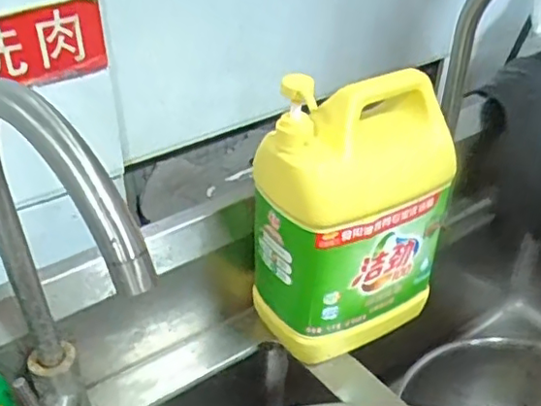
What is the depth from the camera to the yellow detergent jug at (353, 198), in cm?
64.0
